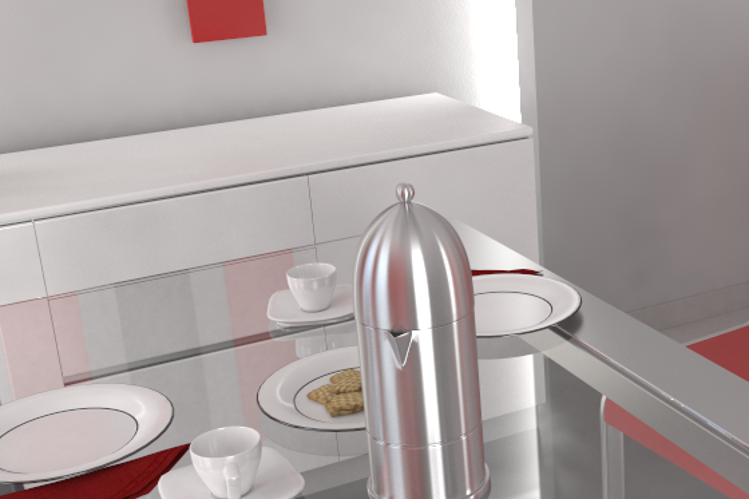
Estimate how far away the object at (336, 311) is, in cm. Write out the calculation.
Edges: (266, 310), (352, 304)
Real size ≈ 11.0 cm
Apparent size = √((352 − 266)² + (310 − 304)²) = 86 px
Focal length ≈ 1190 px
Distance = focal length × real size / apparent size = 1190 × 11.0 / 86 = 152.2 cm
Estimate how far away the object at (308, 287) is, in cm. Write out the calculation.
Edges: (287, 281), (335, 281)
Real size ≈ 6.2 cm
Apparent size = 335 − 287 = 48 px
Distance = focal length × real size / apparent size = 1190 × 6.2 / 48 = 153.7 cm
